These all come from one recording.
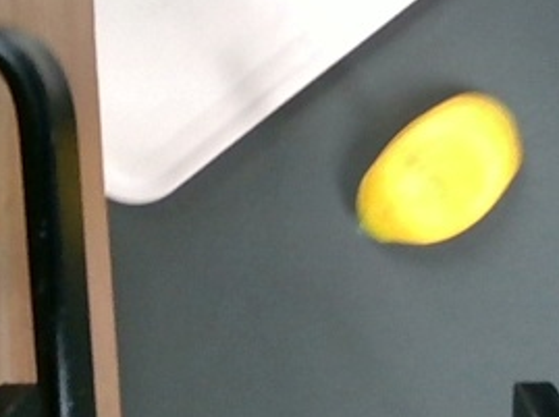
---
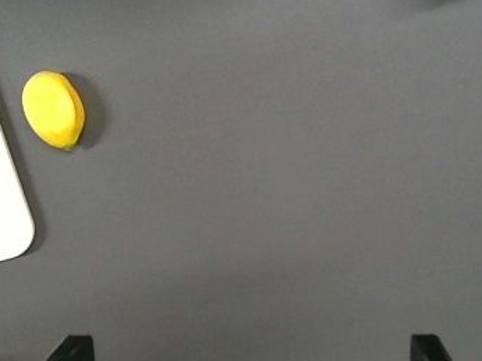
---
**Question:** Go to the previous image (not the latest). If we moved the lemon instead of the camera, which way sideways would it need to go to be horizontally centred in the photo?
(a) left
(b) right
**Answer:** (a)

